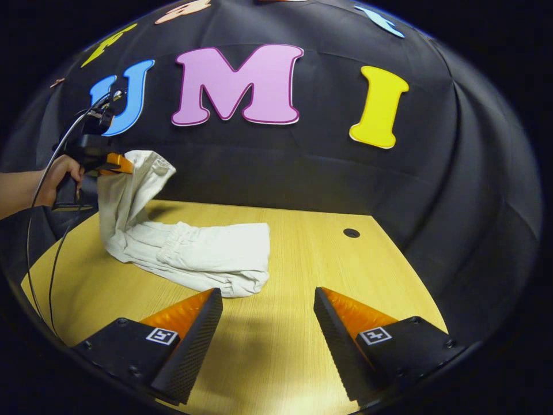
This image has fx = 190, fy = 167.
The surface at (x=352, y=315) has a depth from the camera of 9.2 cm.
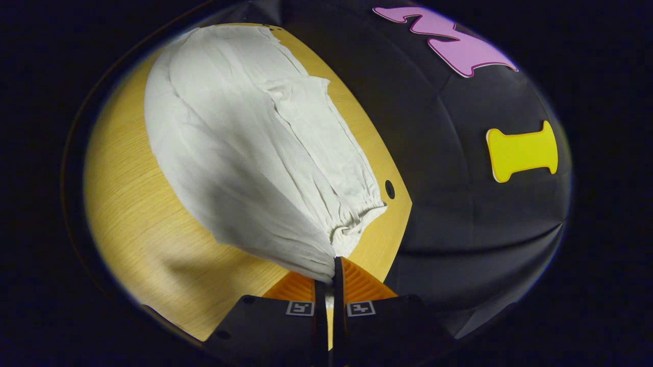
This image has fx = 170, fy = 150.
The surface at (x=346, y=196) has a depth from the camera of 22.6 cm.
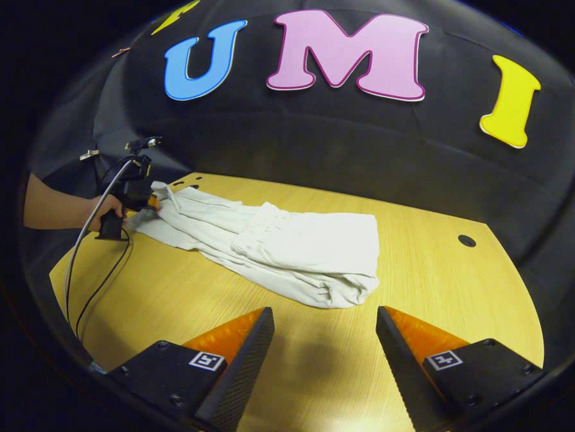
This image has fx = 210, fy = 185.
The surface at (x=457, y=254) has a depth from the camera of 33.0 cm.
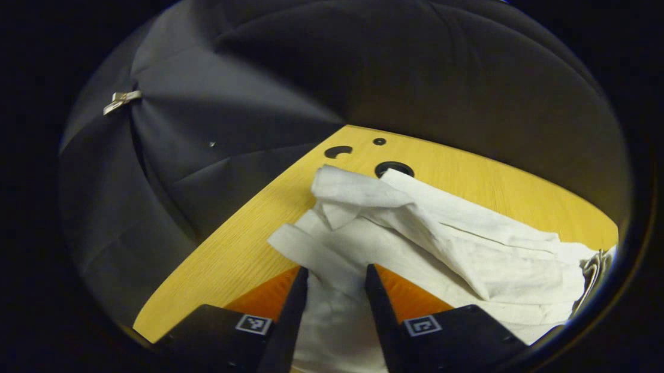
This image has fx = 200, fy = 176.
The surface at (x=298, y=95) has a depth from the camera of 30.0 cm.
